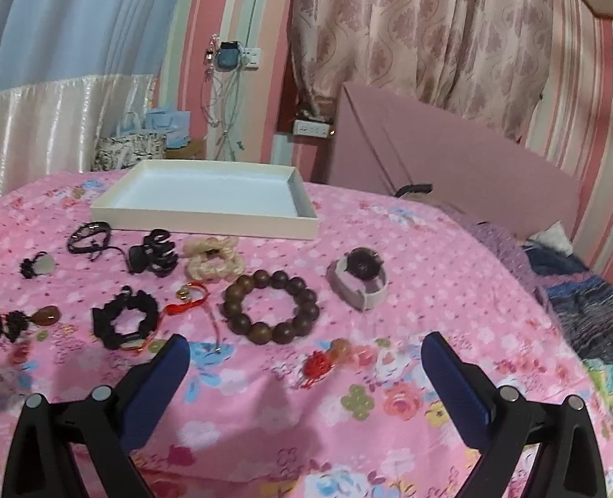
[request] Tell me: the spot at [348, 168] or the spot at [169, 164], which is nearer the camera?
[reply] spot at [169, 164]
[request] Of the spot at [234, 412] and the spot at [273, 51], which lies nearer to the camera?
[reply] spot at [234, 412]
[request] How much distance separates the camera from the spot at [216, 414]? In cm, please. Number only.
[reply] 15.9
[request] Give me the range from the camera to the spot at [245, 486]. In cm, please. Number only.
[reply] 11.8
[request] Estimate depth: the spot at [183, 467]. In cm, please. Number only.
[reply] 11.8
